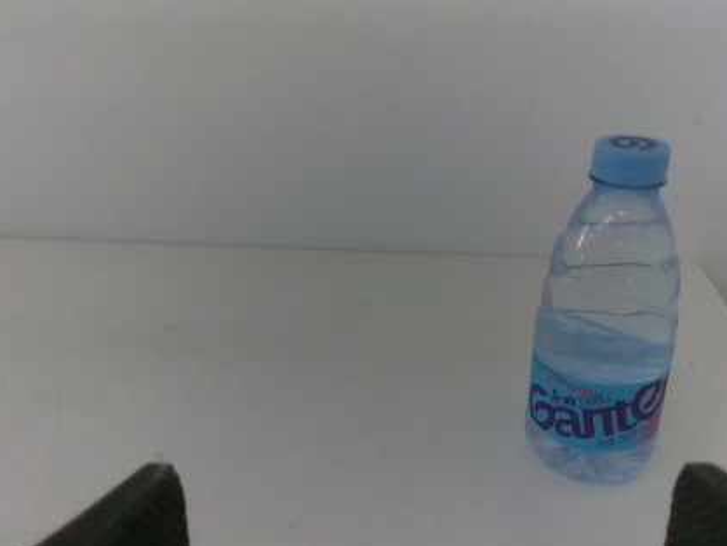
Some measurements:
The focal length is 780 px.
The longest visible dimension of the bottle is 16 cm.
Edge to edge, the bottle spans 6 cm.
